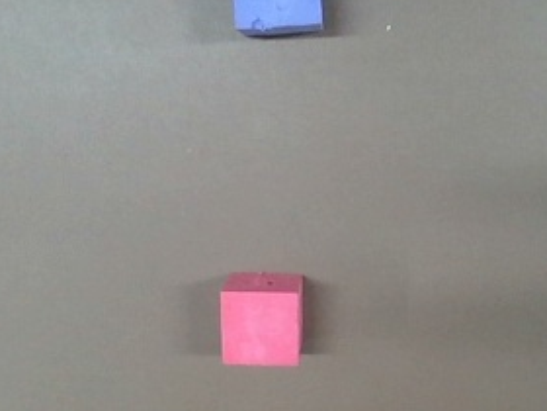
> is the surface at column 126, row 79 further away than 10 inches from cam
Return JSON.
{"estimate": true}
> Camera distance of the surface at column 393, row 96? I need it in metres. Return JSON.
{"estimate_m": 0.603}
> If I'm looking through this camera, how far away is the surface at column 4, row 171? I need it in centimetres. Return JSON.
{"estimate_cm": 63.4}
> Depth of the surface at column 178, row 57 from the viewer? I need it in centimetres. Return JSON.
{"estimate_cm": 61.1}
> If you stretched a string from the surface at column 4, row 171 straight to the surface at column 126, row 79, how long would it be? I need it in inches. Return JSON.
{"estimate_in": 5.0}
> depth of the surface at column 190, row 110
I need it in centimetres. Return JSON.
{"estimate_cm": 61.6}
